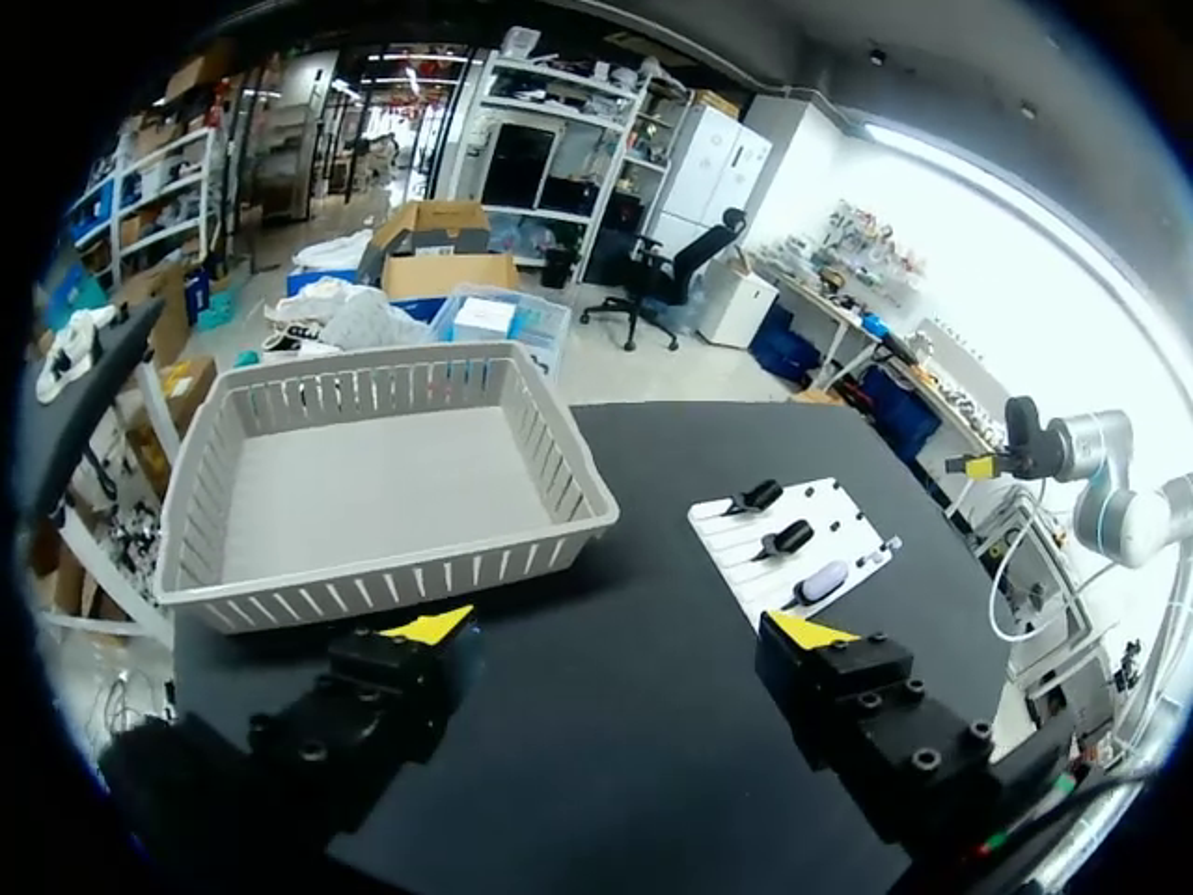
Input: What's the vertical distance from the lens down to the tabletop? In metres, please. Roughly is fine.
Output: 0.28 m
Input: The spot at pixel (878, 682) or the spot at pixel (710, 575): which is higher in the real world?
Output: The spot at pixel (878, 682)
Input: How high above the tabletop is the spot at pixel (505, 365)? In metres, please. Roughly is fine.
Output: 0.06 m
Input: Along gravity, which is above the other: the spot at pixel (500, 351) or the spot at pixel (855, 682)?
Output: The spot at pixel (855, 682)
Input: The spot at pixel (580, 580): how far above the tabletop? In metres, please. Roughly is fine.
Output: 0.00 m
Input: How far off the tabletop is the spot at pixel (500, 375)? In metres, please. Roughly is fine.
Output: 0.04 m
